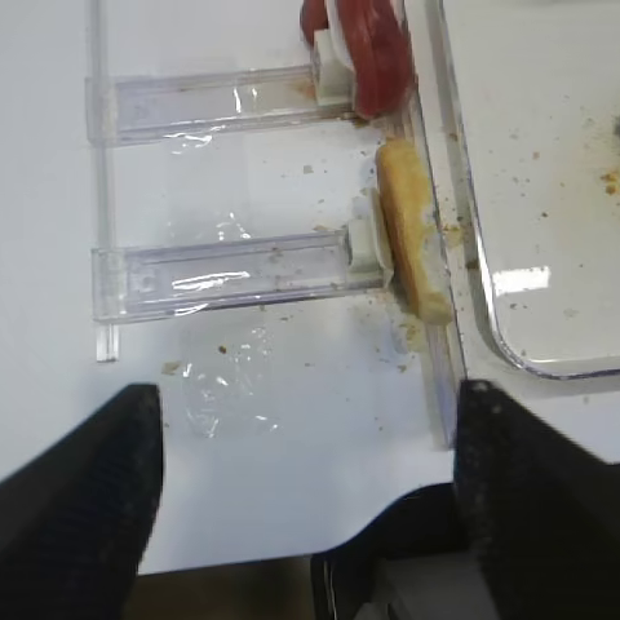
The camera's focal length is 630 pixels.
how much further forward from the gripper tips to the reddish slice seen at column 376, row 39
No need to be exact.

roughly 0.23m

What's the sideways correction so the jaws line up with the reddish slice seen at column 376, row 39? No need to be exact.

right: 0.04m

